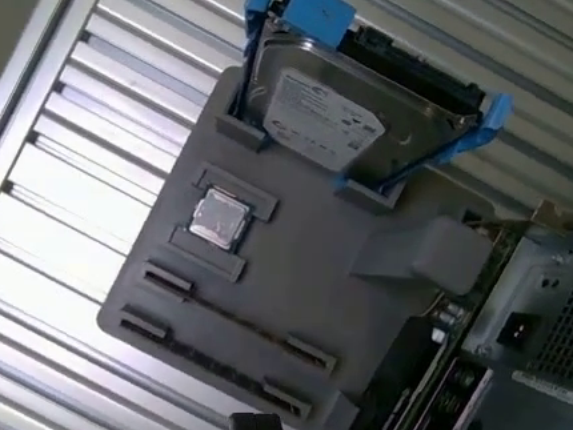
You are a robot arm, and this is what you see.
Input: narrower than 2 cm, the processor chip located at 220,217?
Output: Nope
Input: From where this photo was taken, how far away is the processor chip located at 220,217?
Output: ~35.2 cm
